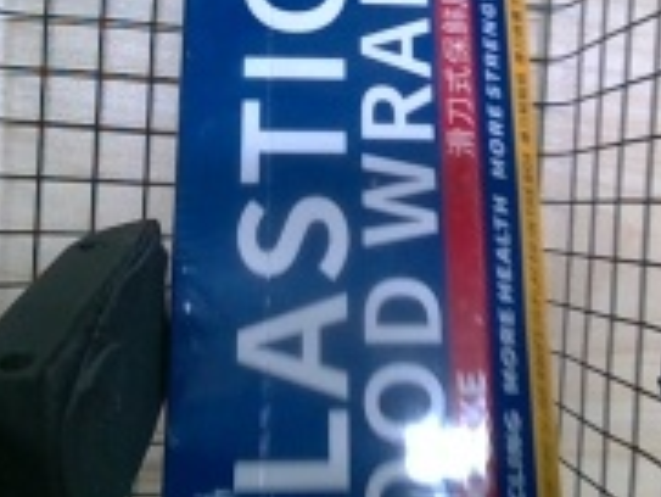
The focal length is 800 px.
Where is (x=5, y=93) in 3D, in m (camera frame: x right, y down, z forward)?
(-0.079, -0.038, 0.192)

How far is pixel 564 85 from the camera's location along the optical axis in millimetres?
213

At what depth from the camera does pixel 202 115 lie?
10.1 cm

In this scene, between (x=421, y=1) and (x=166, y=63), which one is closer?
(x=421, y=1)

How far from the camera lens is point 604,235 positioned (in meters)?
0.22

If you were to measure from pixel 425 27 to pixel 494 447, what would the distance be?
0.06 m

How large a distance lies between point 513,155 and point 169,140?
0.380ft

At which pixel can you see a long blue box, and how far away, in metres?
(352, 261), 0.098 metres

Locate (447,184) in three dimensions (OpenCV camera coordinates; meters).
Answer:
(0.015, -0.008, 0.101)

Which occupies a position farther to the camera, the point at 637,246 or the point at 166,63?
the point at 637,246

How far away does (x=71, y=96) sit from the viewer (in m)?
0.20

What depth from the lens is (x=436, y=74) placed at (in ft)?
0.34

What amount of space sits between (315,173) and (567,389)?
0.478 ft

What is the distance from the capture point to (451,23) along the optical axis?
10.6 cm

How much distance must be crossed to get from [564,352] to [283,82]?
144mm

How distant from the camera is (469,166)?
0.334 ft

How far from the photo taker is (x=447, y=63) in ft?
0.34

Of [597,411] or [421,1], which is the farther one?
[597,411]
